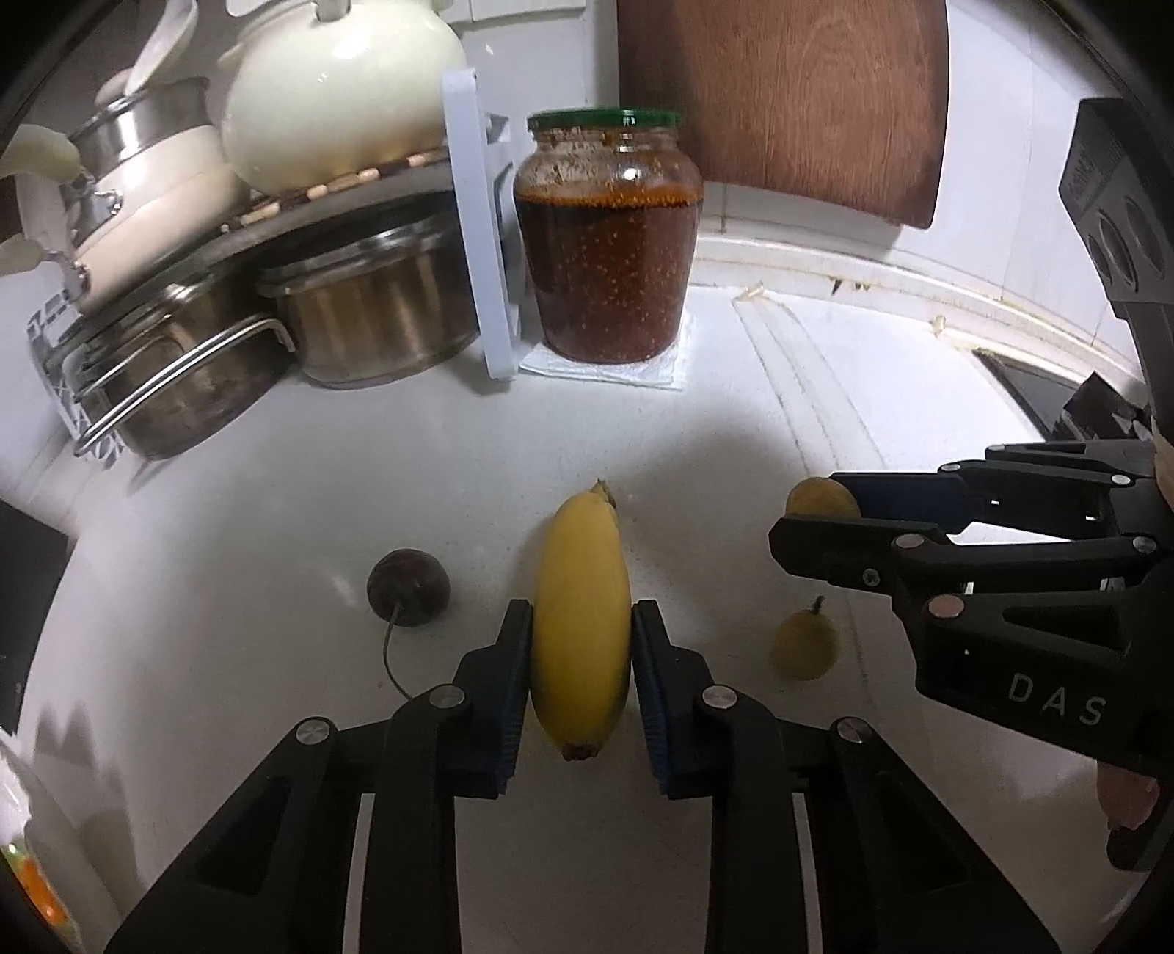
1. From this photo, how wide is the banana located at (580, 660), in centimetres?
2.4 centimetres
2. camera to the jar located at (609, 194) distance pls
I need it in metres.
0.173 metres
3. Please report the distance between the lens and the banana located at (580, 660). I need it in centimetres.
9.8 centimetres
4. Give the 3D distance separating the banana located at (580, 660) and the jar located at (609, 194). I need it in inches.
7.5 inches
